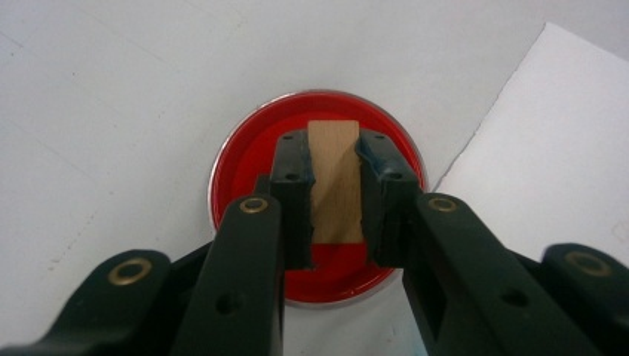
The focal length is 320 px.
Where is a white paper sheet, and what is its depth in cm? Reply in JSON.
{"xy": [537, 174], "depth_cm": 12.4}
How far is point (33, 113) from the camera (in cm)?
14.1
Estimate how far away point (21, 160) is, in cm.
13.7
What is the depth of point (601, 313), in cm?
5.2
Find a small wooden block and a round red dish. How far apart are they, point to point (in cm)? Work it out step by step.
Small wooden block: pixel (333, 135), depth ~ 9.9 cm
Round red dish: pixel (341, 278), depth ~ 10.9 cm
Difference in the image plane ~ 4.7 cm
Depth difference = 10.9 - 9.9 = 1.0 cm
Straight-line distance = sqrt(difference in the image plane**2 + depth difference**2) = sqrt(4.7**2 + 1.0**2) = 4.8 cm
